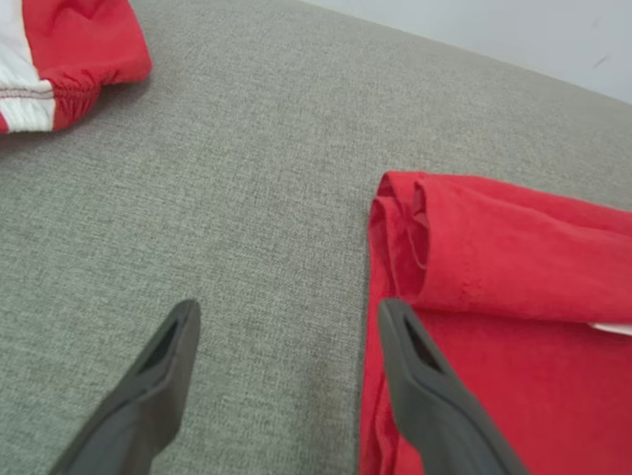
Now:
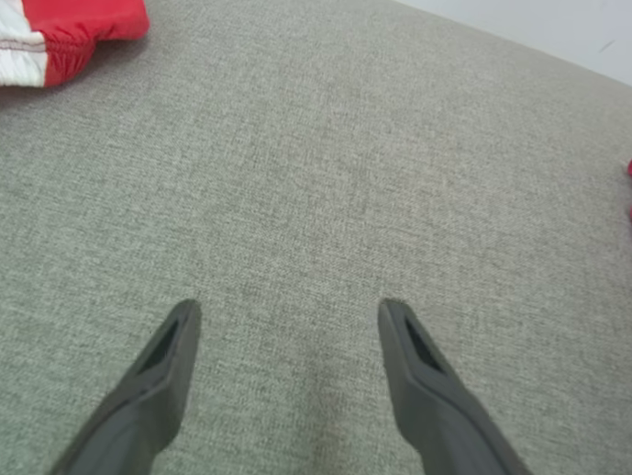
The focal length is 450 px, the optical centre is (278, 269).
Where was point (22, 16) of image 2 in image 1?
[30, 63]
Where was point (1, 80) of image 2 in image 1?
[11, 127]
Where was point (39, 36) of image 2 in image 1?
[47, 84]
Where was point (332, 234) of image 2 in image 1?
[331, 267]
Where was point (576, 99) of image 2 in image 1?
[569, 121]
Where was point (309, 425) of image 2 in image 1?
[312, 458]
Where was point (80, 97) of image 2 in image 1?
[87, 139]
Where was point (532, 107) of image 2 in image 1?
[525, 131]
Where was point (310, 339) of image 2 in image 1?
[312, 372]
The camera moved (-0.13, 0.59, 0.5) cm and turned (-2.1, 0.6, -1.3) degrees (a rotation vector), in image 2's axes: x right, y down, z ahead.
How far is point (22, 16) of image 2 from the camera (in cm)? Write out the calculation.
In image 1: (30, 63)
Lens distortion: too large to triangulate
Depth by eye ≈ 15.8 cm
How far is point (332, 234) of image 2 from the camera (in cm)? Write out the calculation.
In image 1: (331, 267)
Lens distortion: small
Corrected for the turn = (331, 267) rotated by (2.1, -0.6, 1.3) degrees = (326, 252)
Parallax in y = 252 - 234 = 18 px
Pixels from centre = 252 - 269 = -17 px
Depth = (focal length × move down - pixels from centre × move ahead) / parallax = (450 × 0.59 - (-17) × 0.5) / 18 = (265.5 - (-8.5)) / 18 = 274 / 18 = 15.2 cm
